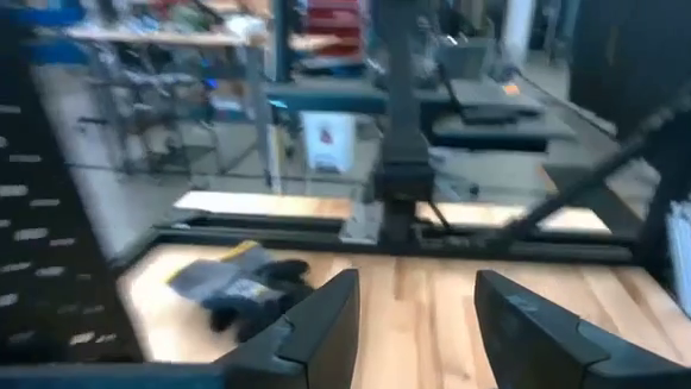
1. The peg board located at (64, 320): how far in front of the fingers, along the direction the hand points? Answer in cm. Say it as you would aloud.
Ten centimetres
2. What's the image-vertical offset of the peg board located at (64, 320) from the gripper's line in the wrist camera? Answer in cm. Say it as you would aloud.
Eight centimetres down
3. How far left/right must the TCP travel to sit in line with the peg board located at (64, 320)? Answer in cm. Say it as you would aloud.
Twenty centimetres left
